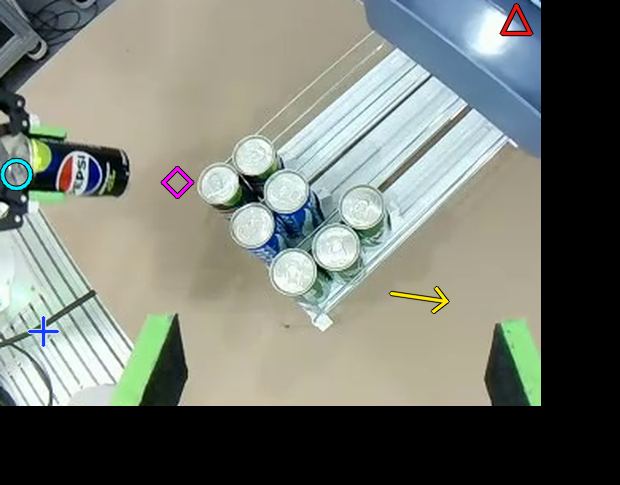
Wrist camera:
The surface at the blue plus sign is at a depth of 97.3 centimeters.
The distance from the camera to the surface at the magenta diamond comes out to 83.8 centimeters.
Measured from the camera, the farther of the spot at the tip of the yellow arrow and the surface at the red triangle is the spot at the tip of the yellow arrow.
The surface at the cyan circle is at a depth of 48.7 centimeters.
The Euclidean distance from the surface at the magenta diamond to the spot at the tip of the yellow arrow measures 41.6 centimeters.
